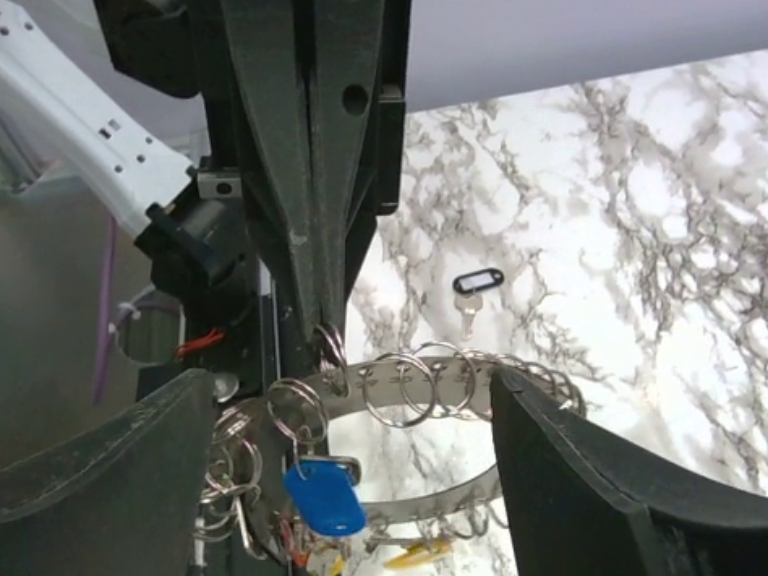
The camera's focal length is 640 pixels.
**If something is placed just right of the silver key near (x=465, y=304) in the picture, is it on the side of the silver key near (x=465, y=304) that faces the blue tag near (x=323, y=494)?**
no

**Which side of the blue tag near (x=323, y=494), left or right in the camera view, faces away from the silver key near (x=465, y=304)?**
left

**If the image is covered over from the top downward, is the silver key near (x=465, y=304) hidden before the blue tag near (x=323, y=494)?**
yes

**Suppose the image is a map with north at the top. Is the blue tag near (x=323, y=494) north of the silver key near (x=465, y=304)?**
no

